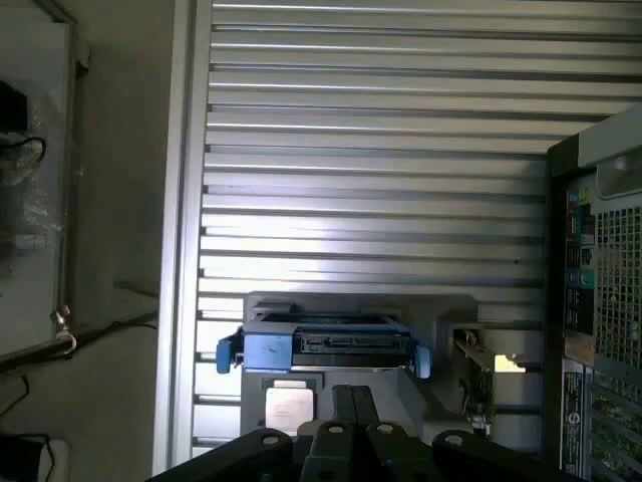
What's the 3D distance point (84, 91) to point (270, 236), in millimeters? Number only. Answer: 1234
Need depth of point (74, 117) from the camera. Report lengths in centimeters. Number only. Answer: 125.6
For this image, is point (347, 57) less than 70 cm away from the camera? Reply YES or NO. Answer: YES
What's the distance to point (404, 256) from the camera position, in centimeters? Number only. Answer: 37.3
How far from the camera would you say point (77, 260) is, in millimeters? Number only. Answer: 1229
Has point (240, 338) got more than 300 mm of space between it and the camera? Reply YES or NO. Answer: NO
